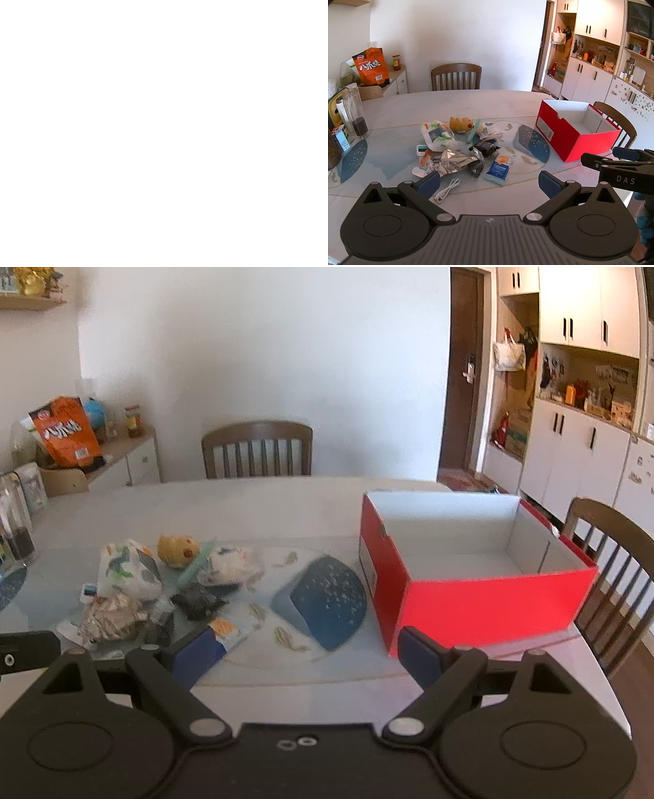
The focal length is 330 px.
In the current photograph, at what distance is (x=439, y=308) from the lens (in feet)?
3.844

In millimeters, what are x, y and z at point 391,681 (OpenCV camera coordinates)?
(69, 154, 327)

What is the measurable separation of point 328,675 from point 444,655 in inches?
10.37

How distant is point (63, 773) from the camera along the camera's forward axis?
3.0cm

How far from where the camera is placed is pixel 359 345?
124.1 centimetres

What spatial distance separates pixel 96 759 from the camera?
0.036 m

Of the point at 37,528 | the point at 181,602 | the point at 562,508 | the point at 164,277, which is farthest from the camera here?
the point at 562,508

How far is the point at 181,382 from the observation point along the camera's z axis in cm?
122.6

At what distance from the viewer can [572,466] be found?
6.094 ft

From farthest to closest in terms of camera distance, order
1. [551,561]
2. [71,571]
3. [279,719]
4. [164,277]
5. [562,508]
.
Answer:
1. [562,508]
2. [164,277]
3. [71,571]
4. [551,561]
5. [279,719]

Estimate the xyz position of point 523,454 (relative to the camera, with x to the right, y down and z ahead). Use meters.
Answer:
(1.644, -0.671, 2.413)

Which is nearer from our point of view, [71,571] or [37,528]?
[71,571]

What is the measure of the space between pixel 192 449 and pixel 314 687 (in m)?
1.318

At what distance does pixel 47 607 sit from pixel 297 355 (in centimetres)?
124.3

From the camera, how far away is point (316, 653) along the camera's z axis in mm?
359

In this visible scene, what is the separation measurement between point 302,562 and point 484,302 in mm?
3317

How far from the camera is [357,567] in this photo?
1.664ft

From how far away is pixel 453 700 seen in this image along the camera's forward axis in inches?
2.56

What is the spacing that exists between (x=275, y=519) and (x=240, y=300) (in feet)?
3.421

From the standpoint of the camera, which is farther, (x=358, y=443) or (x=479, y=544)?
(x=358, y=443)

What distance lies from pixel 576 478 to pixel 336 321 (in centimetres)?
184.8

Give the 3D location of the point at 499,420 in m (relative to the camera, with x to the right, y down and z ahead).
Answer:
(1.662, -1.094, 2.828)

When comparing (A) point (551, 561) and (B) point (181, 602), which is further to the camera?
(A) point (551, 561)
